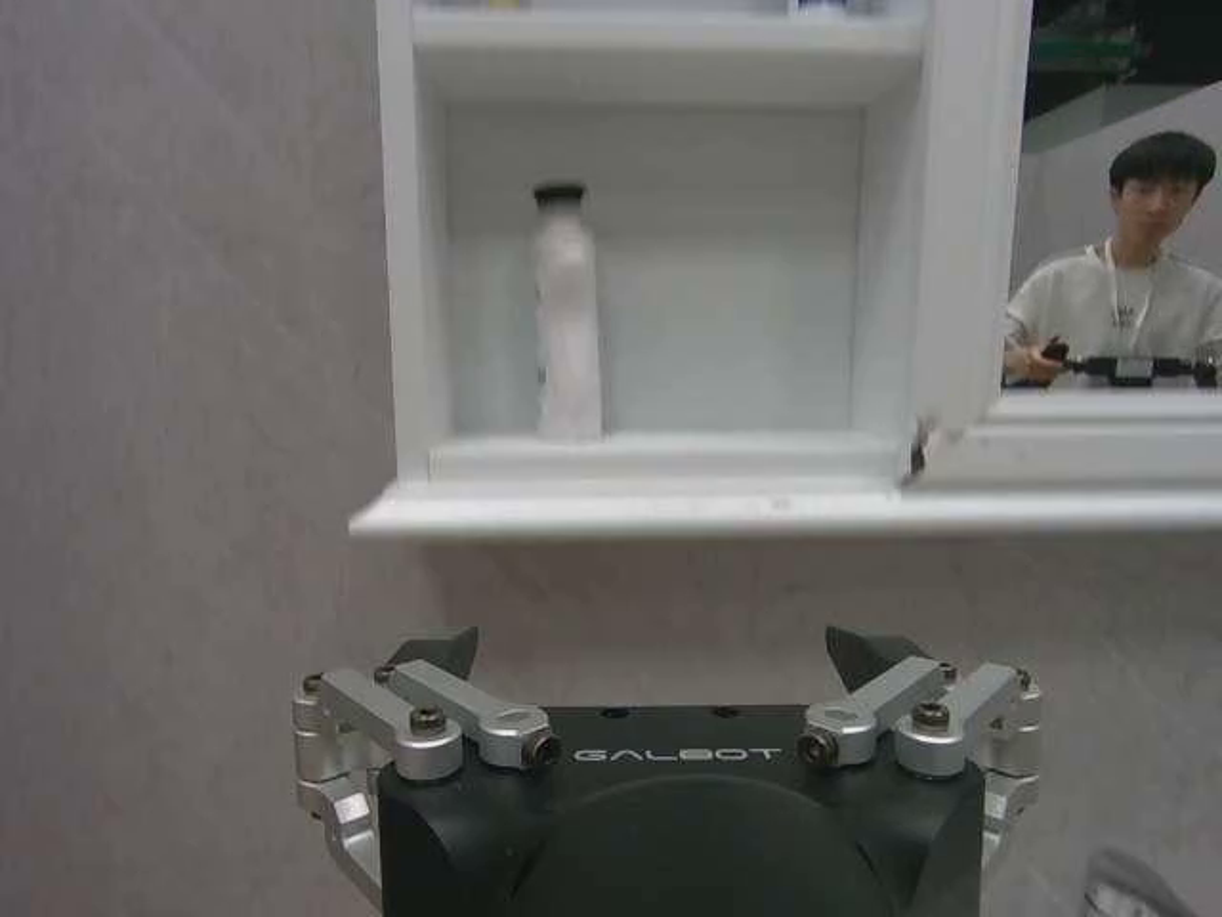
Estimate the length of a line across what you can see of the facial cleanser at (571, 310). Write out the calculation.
Actual size: about 3.6 cm
Opposite edges: (537, 311), (598, 310)
Apparent size = sqrt((598 - 537)^2 + (311 - 310)^2) = 61 px
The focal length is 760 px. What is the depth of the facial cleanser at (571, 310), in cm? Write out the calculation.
Distance from the camera = focal length * actual size / apparent size = 760 * 3.6 / 61 = 44.9 cm
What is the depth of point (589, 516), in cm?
38.9
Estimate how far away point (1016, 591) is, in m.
0.53
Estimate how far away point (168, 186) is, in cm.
47.3
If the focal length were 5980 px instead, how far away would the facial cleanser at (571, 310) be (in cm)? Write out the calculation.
Distance from the camera = focal length * actual size / apparent size = 5980 * 3.6 / 61 = 352.9 cm
